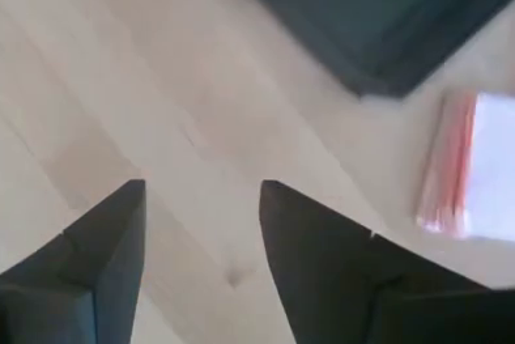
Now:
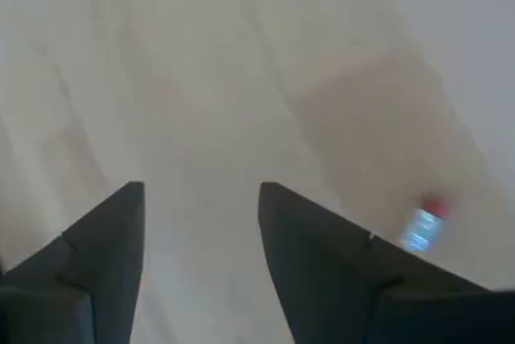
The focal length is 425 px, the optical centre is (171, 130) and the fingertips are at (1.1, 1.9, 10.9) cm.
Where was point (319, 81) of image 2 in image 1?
[57, 151]
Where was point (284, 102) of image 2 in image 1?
[39, 167]
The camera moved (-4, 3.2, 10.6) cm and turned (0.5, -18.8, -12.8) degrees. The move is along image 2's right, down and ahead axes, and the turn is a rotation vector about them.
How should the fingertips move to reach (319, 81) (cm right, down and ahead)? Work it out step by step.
Match in image 1: (57, 151)
Lens distortion: small
Corrected for the turn = (57, 151) rotated by (-0.5, 18.8, 12.8) degrees = (196, 144)
Parallax in x = 196 − 319 = -123 px
Pixels from centre = 196 − 171 = 25 px
Depth = (focal length × move right − pixels from centre × move ahead) ÷ parallax = (425 × (-4) − 25 × 10.6) ÷ (-123) = (-1700 − 265) ÷ (-123) = -1965 ÷ (-123) = 16.0 cm
Right of the camera = (x − centre x) × depth ÷ focal length = (319 − 171) × 16.0 ÷ 425 = 5.6 cm
Down from the camera = (y − centre y) × depth ÷ focal length = (81 − 130) × 16.0 ÷ 425 = -1.8 cm
From the fingertips = (right, down, depth) − fingertips = (5.6, -1.8, 16.0) − (1.1, 1.9, 10.9) = (4.5, -3.7, 5.1) cm
Between the fingers? no
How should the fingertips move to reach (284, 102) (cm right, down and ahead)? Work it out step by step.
Match in image 1: (39, 167)
Lens distortion: small
Corrected for the turn = (39, 167) rotated by (-0.5, 18.8, 12.8) degrees = (176, 155)
Parallax in x = 176 − 284 = -108 px
Pixels from centre = 176 − 171 = 5 px
Depth = (focal length × move right − pixels from centre × move ahead) ÷ parallax = (425 × (-4) − 5 × 10.6) ÷ (-108) = (-1700 − 53) ÷ (-108) = -1753 ÷ (-108) = 16.2 cm
Right of the camera = (x − centre x) × depth ÷ focal length = (284 − 171) × 16.2 ÷ 425 = 4.3 cm
Down from the camera = (y − centre y) × depth ÷ focal length = (102 − 130) × 16.2 ÷ 425 = -1.1 cm
From the fingertips = (right, down, depth) − fingertips = (4.3, -1.1, 16.2) − (1.1, 1.9, 10.9) = (3.2, -3.0, 5.3) cm
Between the fingers? no
